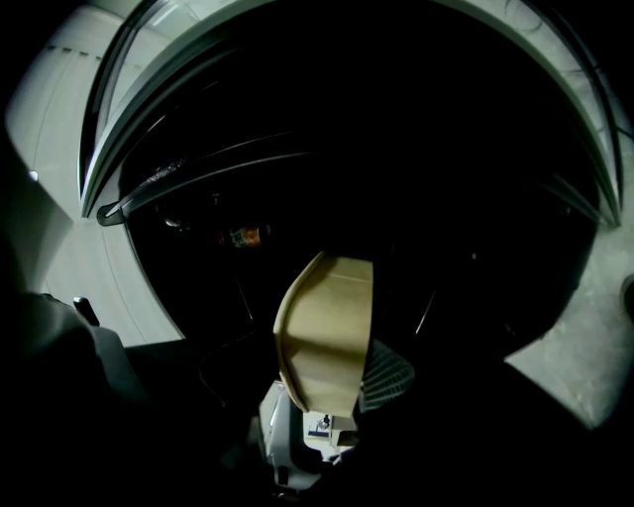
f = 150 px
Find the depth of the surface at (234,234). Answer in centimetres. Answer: about 28.0 cm
